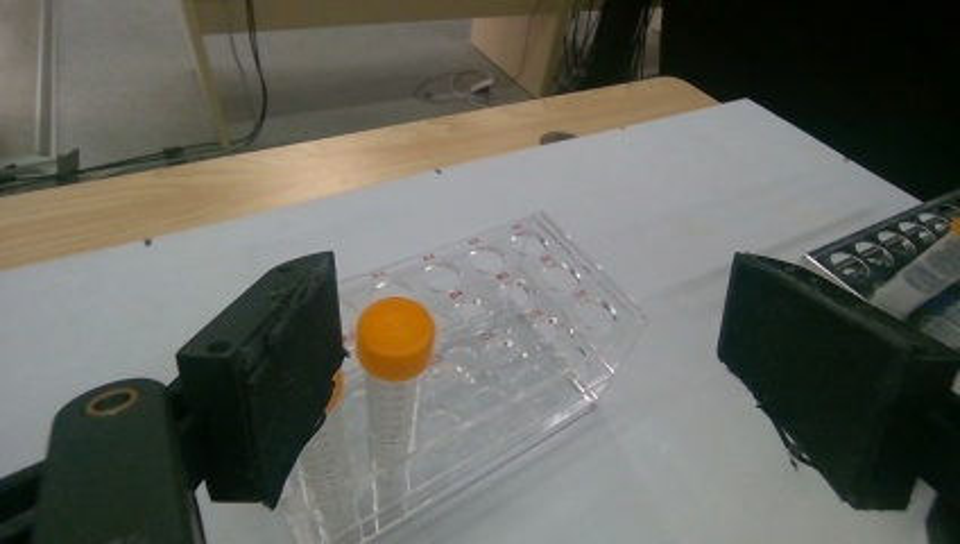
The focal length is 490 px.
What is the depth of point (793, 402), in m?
0.08
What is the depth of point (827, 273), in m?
0.25
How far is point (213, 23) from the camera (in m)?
1.25
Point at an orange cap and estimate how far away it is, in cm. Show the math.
Location: (395, 325)
Edge pixels: (395, 298), (395, 379)
Apparent size = 379 − 298 = 81 px
Real size ≈ 2.2 cm
Distance from the camera = focal length × real size / apparent size = 490 × 2.2 / 81 = 13.3 cm
